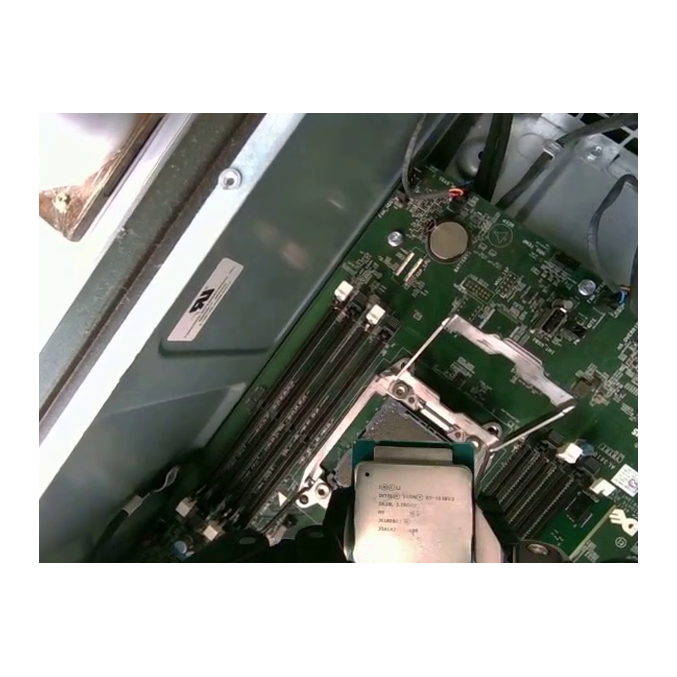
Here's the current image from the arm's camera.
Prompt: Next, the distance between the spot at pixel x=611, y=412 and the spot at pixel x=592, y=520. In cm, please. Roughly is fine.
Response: 6 centimetres.

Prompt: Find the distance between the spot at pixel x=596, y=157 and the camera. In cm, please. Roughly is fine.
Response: 23 centimetres.

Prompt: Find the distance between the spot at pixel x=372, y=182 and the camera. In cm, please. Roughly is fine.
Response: 19 centimetres.

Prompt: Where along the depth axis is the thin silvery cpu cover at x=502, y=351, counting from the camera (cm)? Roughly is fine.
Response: 17 centimetres.

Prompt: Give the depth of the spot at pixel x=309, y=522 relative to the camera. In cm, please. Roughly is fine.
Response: 23 centimetres.

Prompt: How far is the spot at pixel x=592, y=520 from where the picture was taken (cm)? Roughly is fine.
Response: 18 centimetres.

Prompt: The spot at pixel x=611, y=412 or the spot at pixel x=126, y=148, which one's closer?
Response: The spot at pixel x=611, y=412.

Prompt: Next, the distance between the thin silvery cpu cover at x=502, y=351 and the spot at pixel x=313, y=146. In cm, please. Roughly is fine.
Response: 11 centimetres.

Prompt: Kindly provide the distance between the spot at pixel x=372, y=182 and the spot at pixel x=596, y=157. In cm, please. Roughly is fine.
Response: 13 centimetres.

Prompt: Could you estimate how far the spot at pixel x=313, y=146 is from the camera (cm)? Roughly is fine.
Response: 12 centimetres.

